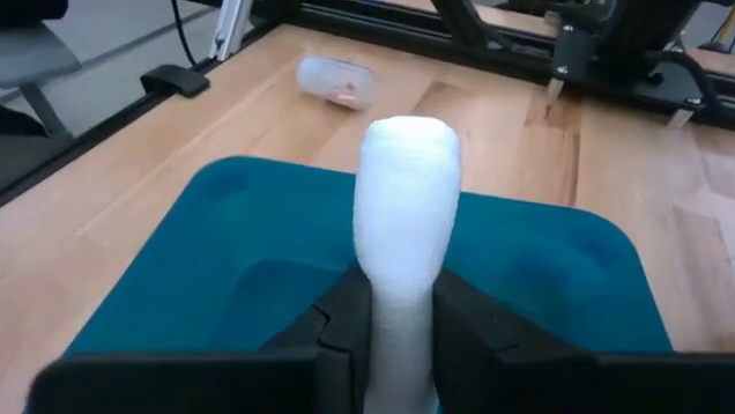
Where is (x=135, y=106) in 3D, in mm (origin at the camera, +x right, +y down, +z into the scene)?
(-197, -85, 314)

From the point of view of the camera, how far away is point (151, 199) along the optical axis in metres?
0.24

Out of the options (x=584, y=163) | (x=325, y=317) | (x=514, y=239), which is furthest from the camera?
(x=584, y=163)

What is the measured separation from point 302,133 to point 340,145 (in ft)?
0.11

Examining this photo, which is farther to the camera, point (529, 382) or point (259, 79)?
point (259, 79)

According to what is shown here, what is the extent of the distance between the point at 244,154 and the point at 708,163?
369mm

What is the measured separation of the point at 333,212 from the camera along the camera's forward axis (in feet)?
0.61

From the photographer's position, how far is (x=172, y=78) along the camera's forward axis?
330 mm

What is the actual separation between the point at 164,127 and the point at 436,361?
0.958 feet

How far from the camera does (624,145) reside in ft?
1.02

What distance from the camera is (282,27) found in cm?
43.9

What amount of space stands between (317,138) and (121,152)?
145 millimetres

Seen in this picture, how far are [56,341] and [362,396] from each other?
0.18 meters

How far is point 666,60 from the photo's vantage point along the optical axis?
0.34 meters

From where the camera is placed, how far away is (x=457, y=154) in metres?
0.10

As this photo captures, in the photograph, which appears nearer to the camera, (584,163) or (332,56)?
(584,163)

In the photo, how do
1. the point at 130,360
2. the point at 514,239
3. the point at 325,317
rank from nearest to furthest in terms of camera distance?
the point at 130,360 < the point at 325,317 < the point at 514,239

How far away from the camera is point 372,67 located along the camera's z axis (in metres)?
0.38

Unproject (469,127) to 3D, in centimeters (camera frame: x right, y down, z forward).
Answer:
(8.7, -6.7, 31.5)

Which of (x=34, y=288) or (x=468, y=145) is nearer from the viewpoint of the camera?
(x=34, y=288)

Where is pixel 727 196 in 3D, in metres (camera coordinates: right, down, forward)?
(0.266, -0.008, 0.273)

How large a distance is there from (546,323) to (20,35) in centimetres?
75.7

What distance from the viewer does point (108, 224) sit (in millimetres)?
228
